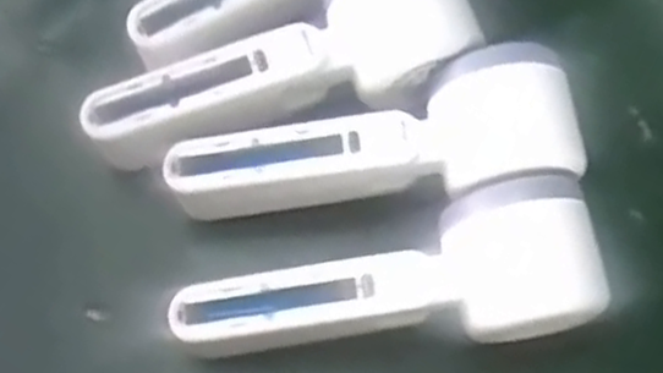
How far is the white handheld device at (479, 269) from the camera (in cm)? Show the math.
Edge pixels: (180, 344), (594, 228)
Physical size ≈ 17.1 cm
Size in pixels = √((594 − 180)² + (344 − 228)²) = 430 px
Focal length ≈ 940 px
Depth = focal length × physical size / size in pixels = 940 × 17.1 / 430 = 37.4 cm
